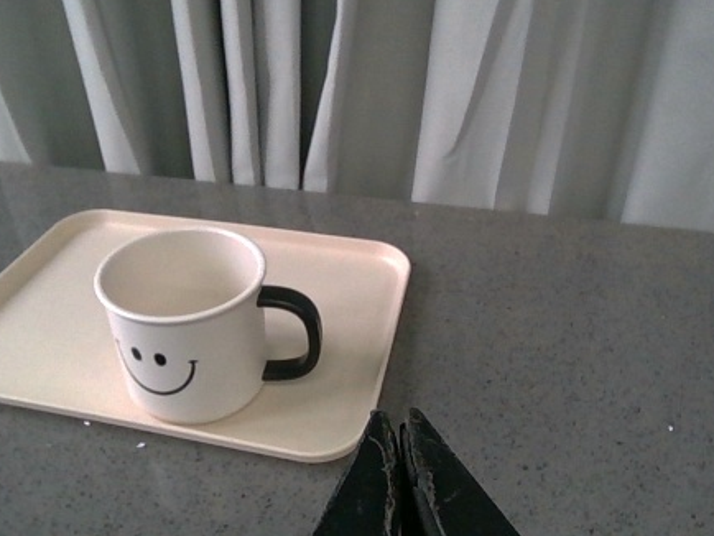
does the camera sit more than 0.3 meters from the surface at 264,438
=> yep
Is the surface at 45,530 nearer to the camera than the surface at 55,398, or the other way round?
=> surface at 45,530
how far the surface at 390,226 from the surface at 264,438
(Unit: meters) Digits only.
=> 0.263
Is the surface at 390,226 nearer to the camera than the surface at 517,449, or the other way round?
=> surface at 517,449
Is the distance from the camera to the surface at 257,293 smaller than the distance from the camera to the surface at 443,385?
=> yep
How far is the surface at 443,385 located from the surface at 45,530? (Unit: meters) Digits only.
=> 0.241
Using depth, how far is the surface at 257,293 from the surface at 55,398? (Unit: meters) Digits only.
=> 0.154
